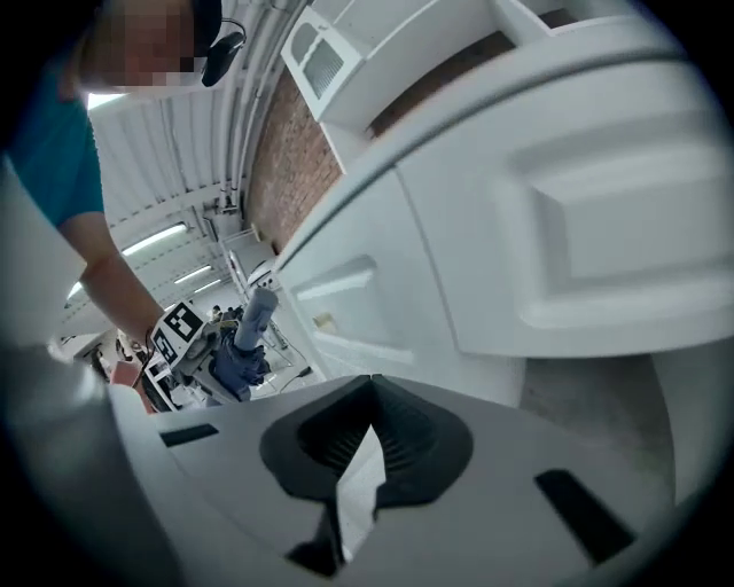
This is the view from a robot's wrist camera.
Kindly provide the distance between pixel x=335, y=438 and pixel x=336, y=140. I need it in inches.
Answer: The estimated distance from pixel x=336, y=140 to pixel x=335, y=438 is 31.2 in.
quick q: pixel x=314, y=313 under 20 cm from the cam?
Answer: no
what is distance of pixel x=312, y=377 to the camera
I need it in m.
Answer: Measured from the camera, pixel x=312, y=377 is 1.258 m away.
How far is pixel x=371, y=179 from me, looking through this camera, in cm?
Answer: The camera is separated from pixel x=371, y=179 by 10.9 cm.
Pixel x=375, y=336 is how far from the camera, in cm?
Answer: Pixel x=375, y=336 lies at roughly 19.6 cm from the camera.
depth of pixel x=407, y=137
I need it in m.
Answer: Relative to the camera, pixel x=407, y=137 sits at a depth of 0.078 m.
